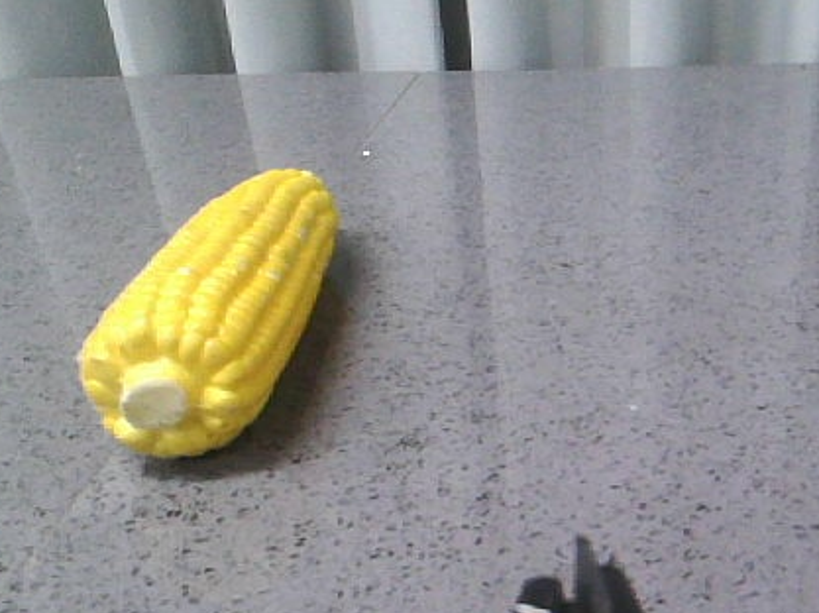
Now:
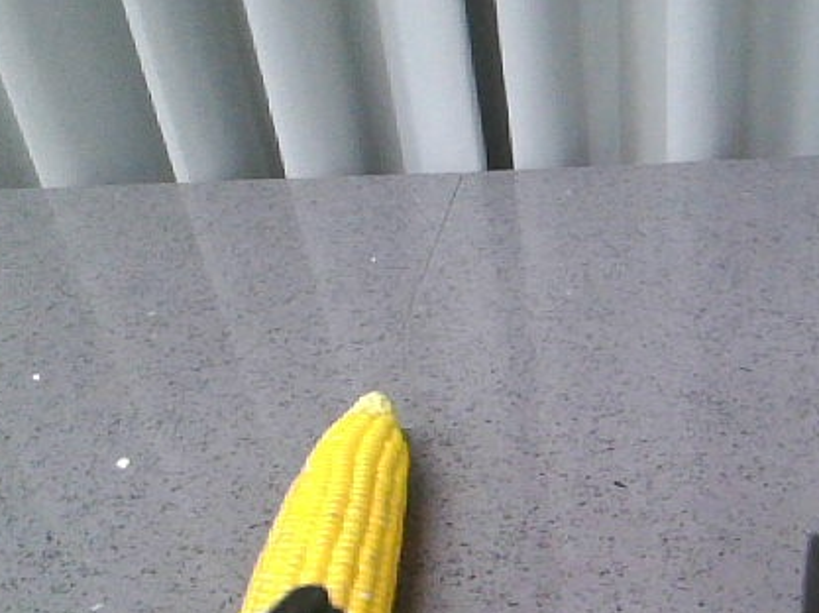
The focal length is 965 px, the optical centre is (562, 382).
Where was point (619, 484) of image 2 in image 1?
[566, 265]
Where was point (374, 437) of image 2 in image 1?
[298, 182]
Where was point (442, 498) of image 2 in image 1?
[374, 274]
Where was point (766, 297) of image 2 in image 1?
[727, 147]
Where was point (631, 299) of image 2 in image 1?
[587, 148]
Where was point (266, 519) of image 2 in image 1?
hidden
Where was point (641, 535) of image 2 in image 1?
[587, 298]
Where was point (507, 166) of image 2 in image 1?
[466, 68]
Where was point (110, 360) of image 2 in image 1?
[29, 184]
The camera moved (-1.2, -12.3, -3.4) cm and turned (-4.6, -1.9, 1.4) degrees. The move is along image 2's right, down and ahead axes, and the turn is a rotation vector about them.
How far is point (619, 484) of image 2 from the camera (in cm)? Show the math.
Same point in image 1: (566, 265)
Lens distortion: small
Without the rotation = (566, 265) rotated by (4.6, 1.9, -1.4) degrees = (594, 185)
Disparity in y = 185 − 484 = -299 px
Pixels from centre = 185 − 382 = -197 px
Depth = (focal length × move down − pixels from centre × move ahead) / disparity = (965 × (-12.3) − (-197) × (-3.4)) / (-299) = (-11869.5 − 669.8) / (-299) = -12539.3 / (-299) = 41.9 cm
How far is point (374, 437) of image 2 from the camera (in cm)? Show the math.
Same point in image 1: (298, 182)
Lens distortion: small
Without the rotation = (298, 182) rotated by (4.6, 1.9, -1.4) degrees = (321, 108)
Disparity in y = 108 − 437 = -329 px
Pixels from centre = 108 − 382 = -274 px
Depth = (focal length × move down − pixels from centre × move ahead) / disparity = (965 × (-12.3) − (-274) × (-3.4)) / (-329) = (-11869.5 − 931.6) / (-329) = -12801.1 / (-329) = 38.9 cm
